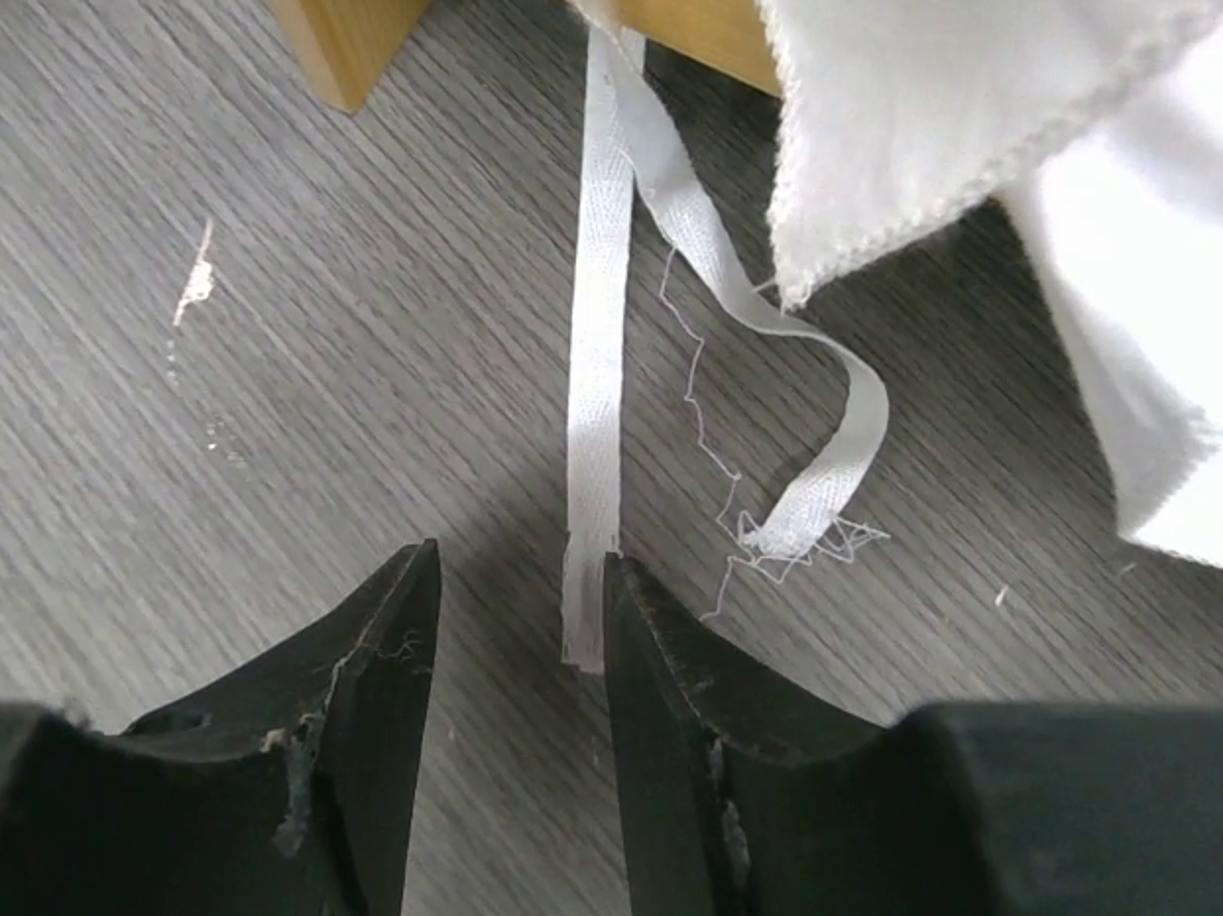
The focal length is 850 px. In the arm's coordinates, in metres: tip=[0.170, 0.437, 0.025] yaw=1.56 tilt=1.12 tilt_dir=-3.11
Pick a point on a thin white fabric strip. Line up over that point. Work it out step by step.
Thin white fabric strip: pixel (630, 126)
Where the gripper would land: (523, 578)
Offset right in the picture ≈ 0.022 m
Offset up in the picture ≈ 0.088 m
Picture right, in the arm's axes = (cos(yaw), sin(yaw)) = (cos(1.56), sin(1.56)) = (0.011, 1.000)
Picture up, in the arm's axes = (-sin(yaw), cos(yaw)) = (-1.000, 0.011)
Move = offset right · picture right + offset up · picture up = 0.022 · (0.011, 1.000) + 0.088 · (-1.000, 0.011) = (-0.088, 0.023) m
Target = tip + move = (0.170, 0.437) + (-0.088, 0.023) = (0.082, 0.460) m
Distance to move = √((-0.088)² + 0.023²) = 0.091 m
Lined up before moving (within 0.02 m)? 0.091 ≥ 0.02, so no
